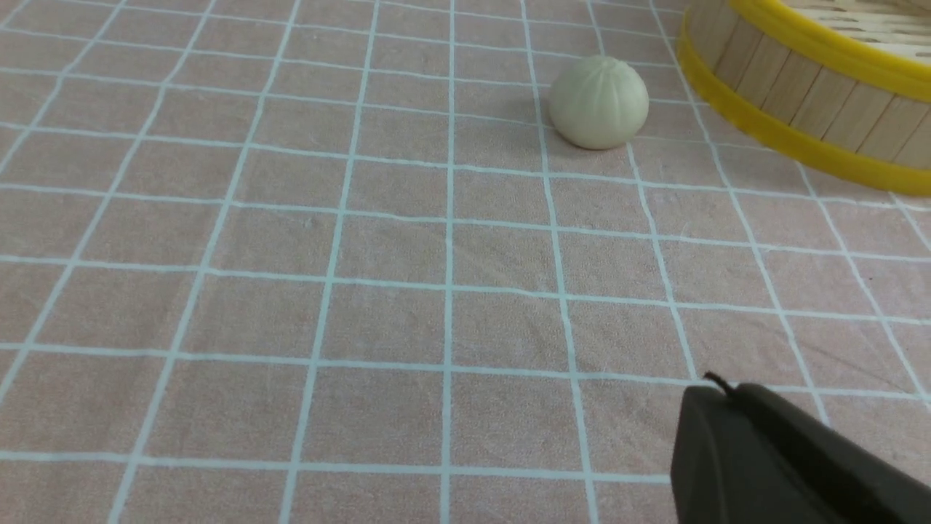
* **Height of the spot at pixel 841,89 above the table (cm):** 4.5
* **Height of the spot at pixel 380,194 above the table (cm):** 0.0
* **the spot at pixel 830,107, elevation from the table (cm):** 3.4
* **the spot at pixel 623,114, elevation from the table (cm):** 2.3
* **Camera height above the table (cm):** 20.5
